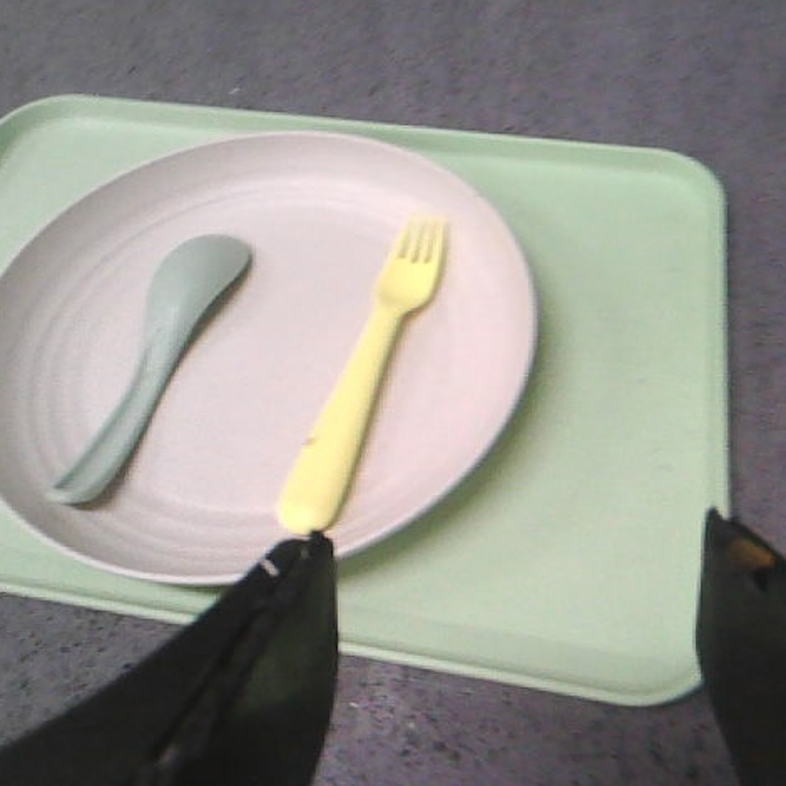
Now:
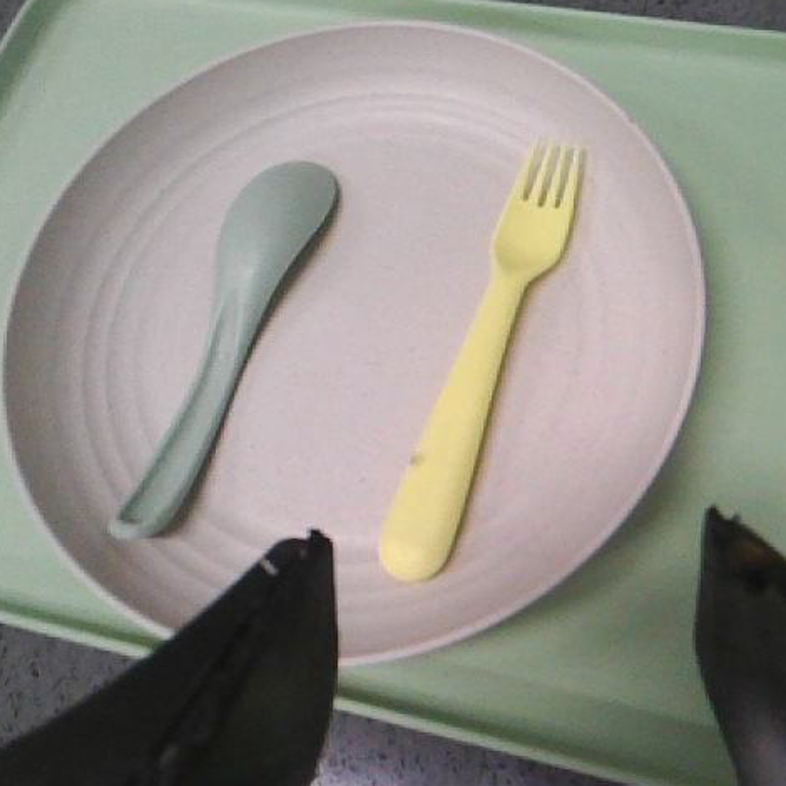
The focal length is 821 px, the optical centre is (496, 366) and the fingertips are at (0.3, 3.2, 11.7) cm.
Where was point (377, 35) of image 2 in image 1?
[285, 143]
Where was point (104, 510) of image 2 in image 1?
[41, 486]
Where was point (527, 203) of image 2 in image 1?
[403, 260]
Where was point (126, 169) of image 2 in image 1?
[73, 240]
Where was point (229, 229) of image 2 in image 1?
[158, 283]
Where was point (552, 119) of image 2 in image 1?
[424, 203]
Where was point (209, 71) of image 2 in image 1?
[148, 165]
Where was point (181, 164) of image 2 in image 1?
[120, 237]
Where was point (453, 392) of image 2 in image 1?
[340, 392]
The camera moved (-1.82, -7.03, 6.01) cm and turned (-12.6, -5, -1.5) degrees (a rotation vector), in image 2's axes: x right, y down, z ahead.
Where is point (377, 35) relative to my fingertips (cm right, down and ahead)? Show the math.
In image 1: (285, 143)
Lens distortion: small
Without the rotation = (285, 143) rotated by (12.6, 5, 1.5) degrees = (353, -65)
Parallax in y = -65 - 35 = -100 px
Pixels from centre = -65 - 366 = -431 px
Depth = (focal length × move down - pixels from centre × move ahead) / parallax = (821 × (-7.03) - (-431) × 6.01) / (-100) = (-5771.63 - (-2590.31)) / (-100) = -3181.32 / (-100) = 31.8 cm
Right of the camera = (x - centre x) × depth / focal length = (377 - 496) × 31.8 / 821 = -4.6 cm
Down from the camera = (y - centre y) × depth / focal length = (35 - 366) × 31.8 / 821 = -12.8 cm
Offset = (right, down, depth) - fingertips = (-4.6, -12.8, 31.8) - (0.3, 3.2, 11.7) = (-4.9, -16.0, 20.1) cm
Would the fingertips close on that exact spot? no
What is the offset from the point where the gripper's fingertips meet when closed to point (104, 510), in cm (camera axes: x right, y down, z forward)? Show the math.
In image 1: (41, 486)
Lens distortion: small
Without the rotation = (41, 486) rotated by (12.6, 5, 1.5) degrees = (133, 293)
Parallax in y = 293 - 510 = -217 px
Pixels from centre = 293 - 366 = -73 px
Depth = (focal length × move down - pixels from centre × move ahead) / parallax = (821 × (-7.03) - (-73) × 6.01) / (-217) = (-5771.63 - (-438.73)) / (-217) = -5332.9 / (-217) = 24.6 cm
Right of the camera = (x - centre x) × depth / focal length = (104 - 496) × 24.6 / 821 = -11.7 cm
Down from the camera = (y - centre y) × depth / focal length = (510 - 366) × 24.6 / 821 = 4.3 cm
Offset = (right, down, depth) - fingertips = (-11.7, 4.3, 24.6) - (0.3, 3.2, 11.7) = (-12.0, 1.1, 12.9) cm
Would the fingertips close on that exact spot? no
